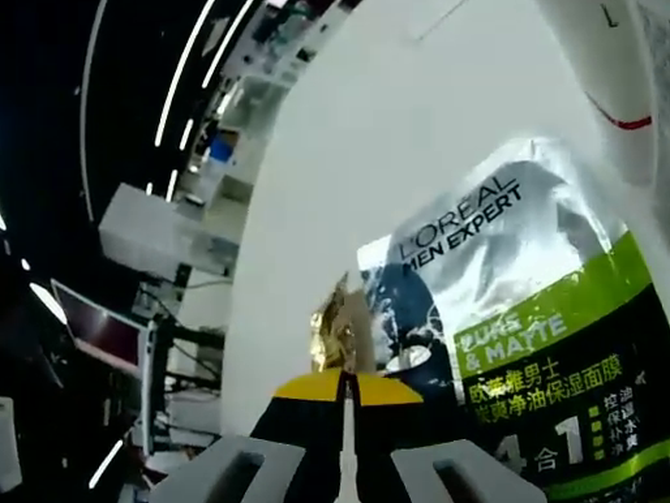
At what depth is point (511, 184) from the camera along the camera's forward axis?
9.0 centimetres

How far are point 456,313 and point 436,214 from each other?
5.0 cm

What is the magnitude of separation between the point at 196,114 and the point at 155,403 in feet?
19.09

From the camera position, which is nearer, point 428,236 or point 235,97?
point 428,236

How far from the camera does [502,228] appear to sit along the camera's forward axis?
0.294 feet

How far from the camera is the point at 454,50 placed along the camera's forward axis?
14.8cm

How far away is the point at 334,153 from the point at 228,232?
11.215 feet

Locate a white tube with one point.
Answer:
(622, 63)

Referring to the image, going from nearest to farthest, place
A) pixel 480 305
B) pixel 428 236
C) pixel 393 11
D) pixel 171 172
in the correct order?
pixel 480 305
pixel 428 236
pixel 393 11
pixel 171 172

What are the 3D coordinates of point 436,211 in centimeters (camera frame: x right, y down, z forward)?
(4.8, -1.9, 12.5)

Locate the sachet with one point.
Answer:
[537, 349]

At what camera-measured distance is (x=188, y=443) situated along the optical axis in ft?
3.75

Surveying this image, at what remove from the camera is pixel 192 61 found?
369.3cm

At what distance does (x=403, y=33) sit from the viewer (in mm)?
230

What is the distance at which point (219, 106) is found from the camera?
473.5 cm

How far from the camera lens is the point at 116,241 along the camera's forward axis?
3.21m

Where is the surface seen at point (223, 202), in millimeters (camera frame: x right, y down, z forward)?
(-1419, -613, 3276)

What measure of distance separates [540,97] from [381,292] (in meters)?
0.13

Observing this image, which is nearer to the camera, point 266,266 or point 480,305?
point 480,305

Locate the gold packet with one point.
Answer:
(331, 330)
